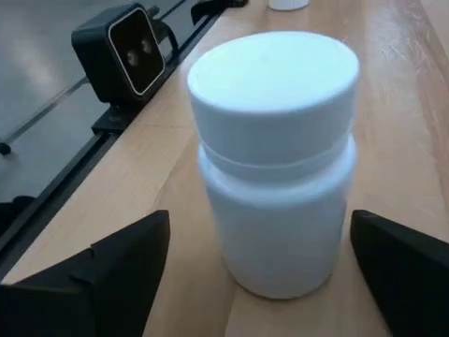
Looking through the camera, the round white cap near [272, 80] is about 6 cm away.
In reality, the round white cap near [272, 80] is 3 cm wide.
